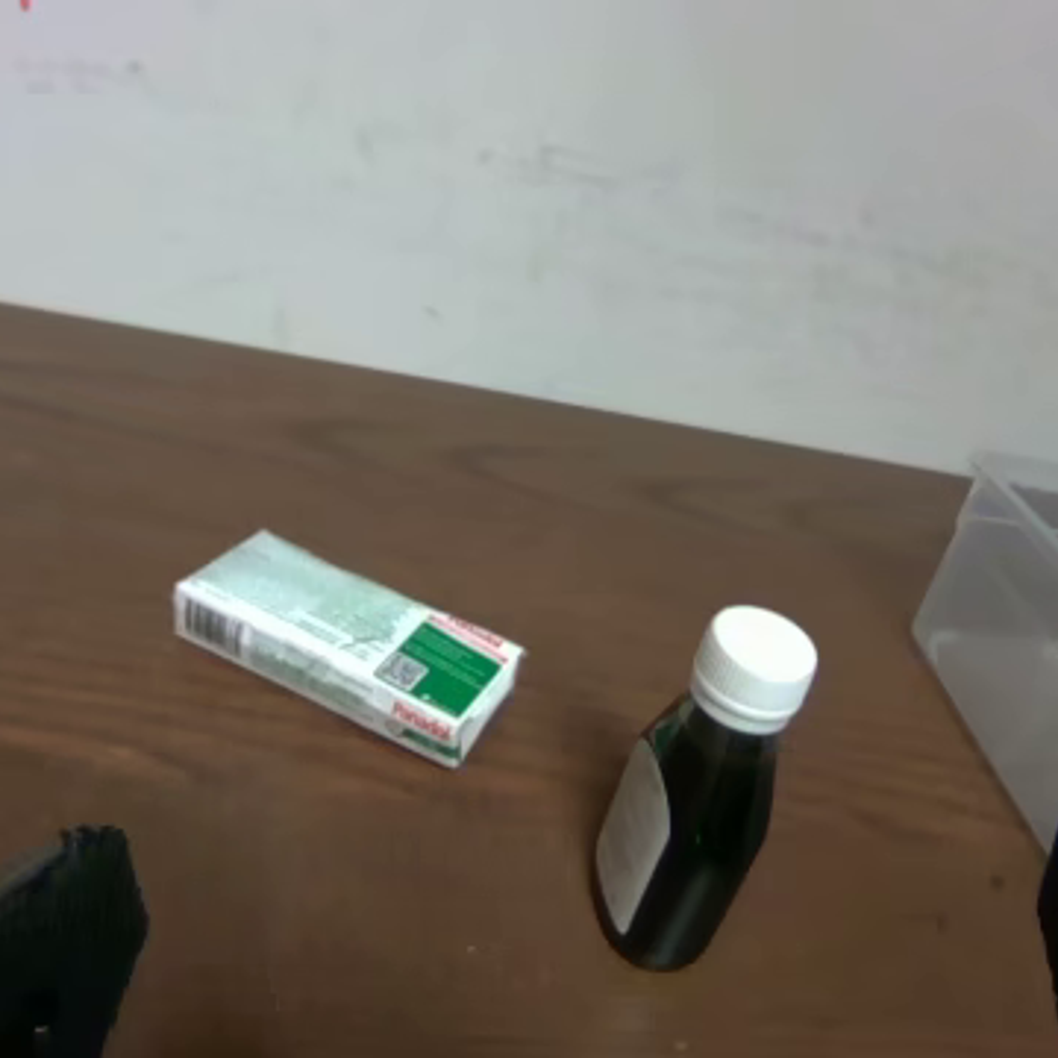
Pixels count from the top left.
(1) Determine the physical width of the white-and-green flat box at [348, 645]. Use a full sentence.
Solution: A grasp on the white-and-green flat box at [348, 645] requires a jaw opening of about 4.9 cm.
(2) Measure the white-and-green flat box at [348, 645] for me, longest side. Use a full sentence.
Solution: From one end to the other, the white-and-green flat box at [348, 645] is roughly 12.4 cm.
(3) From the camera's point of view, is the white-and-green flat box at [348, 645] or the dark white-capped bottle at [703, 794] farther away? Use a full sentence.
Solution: For the dark white-capped bottle at [703, 794] versus the white-and-green flat box at [348, 645], the deeper object is the white-and-green flat box.
